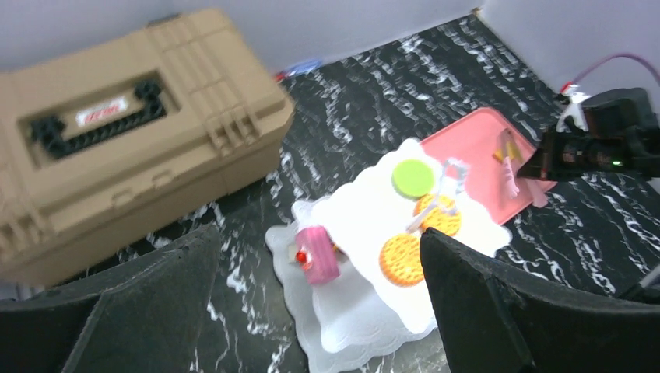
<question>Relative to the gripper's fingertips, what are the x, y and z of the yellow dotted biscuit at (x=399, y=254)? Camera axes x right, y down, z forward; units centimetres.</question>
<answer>(7.3, 4.3, 16.4)</answer>
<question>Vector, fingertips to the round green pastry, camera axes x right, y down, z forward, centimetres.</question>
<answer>(9.6, -3.0, 20.3)</answer>
